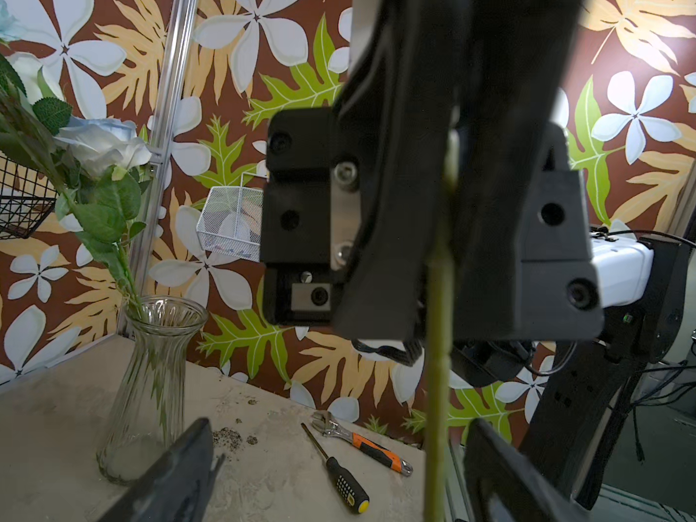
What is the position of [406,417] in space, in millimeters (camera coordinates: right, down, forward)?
(127, 320, 734)

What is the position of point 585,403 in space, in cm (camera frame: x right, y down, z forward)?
(25.6, 14.3, 36.6)

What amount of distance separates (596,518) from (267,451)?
632 mm

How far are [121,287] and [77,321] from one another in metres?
0.41

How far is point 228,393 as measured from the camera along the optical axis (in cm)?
65.6

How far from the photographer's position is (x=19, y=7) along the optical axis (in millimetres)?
403

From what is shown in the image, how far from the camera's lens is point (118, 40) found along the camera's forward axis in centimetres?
55.2

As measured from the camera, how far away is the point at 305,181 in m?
0.11

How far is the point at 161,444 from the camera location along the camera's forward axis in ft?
1.43

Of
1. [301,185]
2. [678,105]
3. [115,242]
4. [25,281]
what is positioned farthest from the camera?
[678,105]

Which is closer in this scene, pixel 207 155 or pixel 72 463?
pixel 72 463

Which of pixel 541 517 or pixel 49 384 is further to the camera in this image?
pixel 49 384

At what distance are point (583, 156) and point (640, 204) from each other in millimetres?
131

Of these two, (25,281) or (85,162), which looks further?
(25,281)

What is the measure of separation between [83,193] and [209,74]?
48.6 centimetres

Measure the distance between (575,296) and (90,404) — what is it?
677 millimetres

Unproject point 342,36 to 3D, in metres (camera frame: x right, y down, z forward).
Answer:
(-0.012, -0.415, 0.638)

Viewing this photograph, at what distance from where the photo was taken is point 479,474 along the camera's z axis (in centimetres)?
9.0

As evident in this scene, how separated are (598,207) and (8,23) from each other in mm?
825

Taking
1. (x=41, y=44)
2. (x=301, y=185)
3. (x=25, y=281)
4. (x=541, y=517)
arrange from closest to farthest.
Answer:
(x=541, y=517)
(x=301, y=185)
(x=41, y=44)
(x=25, y=281)

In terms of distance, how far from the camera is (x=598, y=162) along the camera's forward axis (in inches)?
24.03

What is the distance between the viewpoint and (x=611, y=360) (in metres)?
0.35

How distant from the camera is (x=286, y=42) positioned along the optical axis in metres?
0.66
